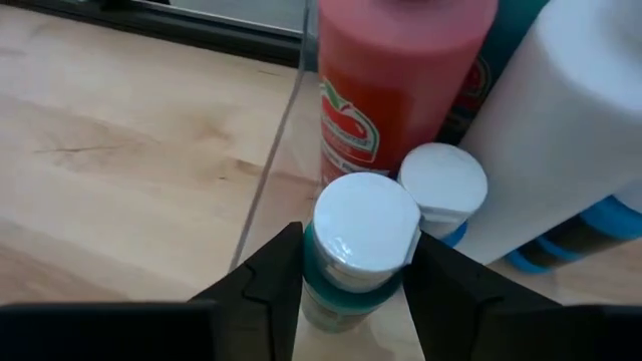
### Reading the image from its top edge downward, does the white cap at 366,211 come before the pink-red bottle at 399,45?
No

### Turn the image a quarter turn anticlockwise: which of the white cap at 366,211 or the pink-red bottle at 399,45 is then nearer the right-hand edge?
The white cap

